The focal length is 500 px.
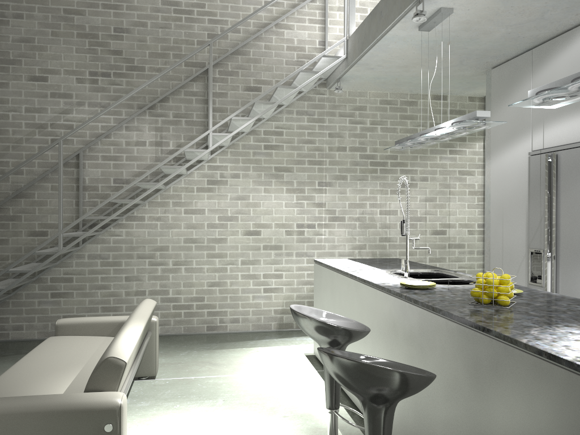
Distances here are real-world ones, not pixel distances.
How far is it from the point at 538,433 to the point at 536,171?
11.1ft

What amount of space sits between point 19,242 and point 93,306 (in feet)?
3.55

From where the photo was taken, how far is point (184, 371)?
15.0ft

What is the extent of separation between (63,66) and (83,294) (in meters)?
2.61

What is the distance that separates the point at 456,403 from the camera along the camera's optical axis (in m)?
2.26

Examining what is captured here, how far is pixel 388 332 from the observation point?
3.07 m

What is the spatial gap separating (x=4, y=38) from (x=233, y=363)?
4.38m

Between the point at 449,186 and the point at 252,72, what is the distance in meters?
2.91

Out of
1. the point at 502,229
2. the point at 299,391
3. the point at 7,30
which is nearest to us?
the point at 299,391

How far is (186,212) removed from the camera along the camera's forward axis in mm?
5967

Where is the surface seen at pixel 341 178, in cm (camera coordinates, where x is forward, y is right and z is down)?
(630, 64, -49)

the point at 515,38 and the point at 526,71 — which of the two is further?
the point at 526,71

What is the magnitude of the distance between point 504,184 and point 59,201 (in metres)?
4.42

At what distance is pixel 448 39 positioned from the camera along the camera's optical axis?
4.49m

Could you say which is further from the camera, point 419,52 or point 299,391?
point 419,52

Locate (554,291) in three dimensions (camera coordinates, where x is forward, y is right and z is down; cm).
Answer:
(428, 226, 63)

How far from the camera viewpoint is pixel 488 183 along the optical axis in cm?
538

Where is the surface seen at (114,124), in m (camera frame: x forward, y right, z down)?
(5.82, -2.04, -1.08)

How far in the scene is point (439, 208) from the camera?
21.4 ft

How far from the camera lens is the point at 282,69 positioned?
616cm

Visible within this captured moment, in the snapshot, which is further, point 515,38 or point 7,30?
point 7,30

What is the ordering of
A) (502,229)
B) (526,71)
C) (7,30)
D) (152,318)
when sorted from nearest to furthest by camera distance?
1. (152,318)
2. (526,71)
3. (502,229)
4. (7,30)

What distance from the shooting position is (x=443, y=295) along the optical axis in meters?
2.83
